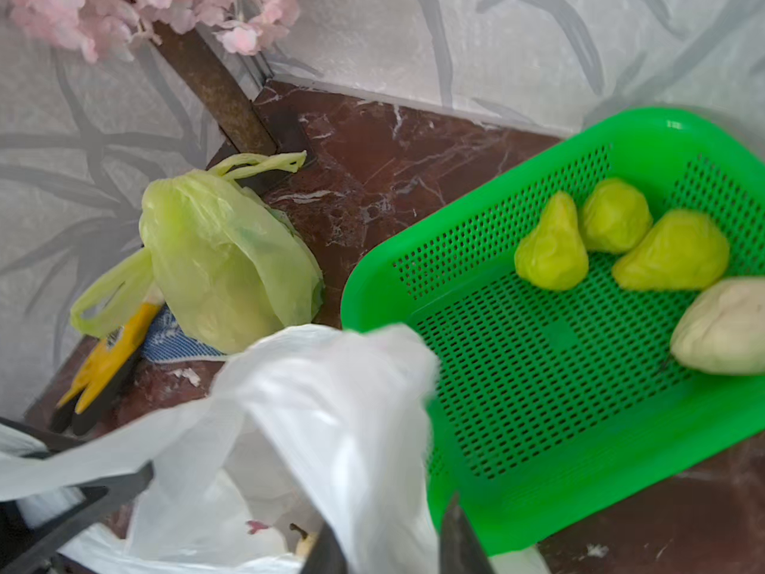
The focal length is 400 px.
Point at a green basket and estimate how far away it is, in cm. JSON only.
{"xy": [546, 428], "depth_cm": 38.2}
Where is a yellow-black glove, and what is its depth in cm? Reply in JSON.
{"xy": [107, 366], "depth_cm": 52.2}
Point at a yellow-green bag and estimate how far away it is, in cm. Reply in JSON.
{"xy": [224, 267], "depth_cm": 41.7}
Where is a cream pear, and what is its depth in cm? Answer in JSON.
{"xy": [740, 326], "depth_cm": 31.5}
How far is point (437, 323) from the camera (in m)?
0.455
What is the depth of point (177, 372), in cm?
53.3
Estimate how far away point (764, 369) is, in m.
0.315
